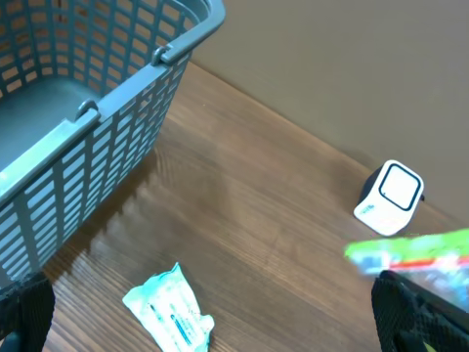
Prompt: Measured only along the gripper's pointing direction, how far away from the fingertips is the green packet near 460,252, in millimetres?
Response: 177

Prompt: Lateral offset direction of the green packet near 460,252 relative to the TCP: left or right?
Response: right

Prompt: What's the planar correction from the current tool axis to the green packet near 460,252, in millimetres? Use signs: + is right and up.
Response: [244, -133]

